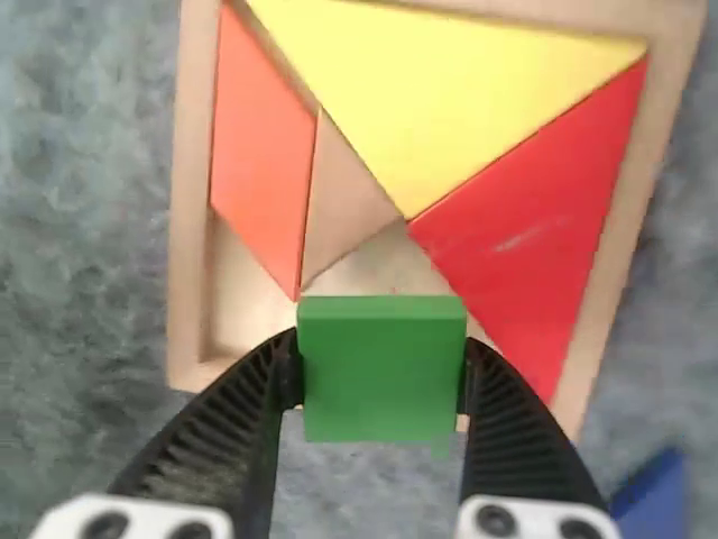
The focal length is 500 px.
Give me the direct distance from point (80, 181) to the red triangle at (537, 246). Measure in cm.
13

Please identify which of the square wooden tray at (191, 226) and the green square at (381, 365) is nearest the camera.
green square

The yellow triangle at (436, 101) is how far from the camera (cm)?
13

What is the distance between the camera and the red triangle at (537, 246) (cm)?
13

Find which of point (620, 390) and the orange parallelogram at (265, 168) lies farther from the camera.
point (620, 390)

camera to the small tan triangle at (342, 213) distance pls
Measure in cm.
14

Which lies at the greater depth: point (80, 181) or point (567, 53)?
point (80, 181)

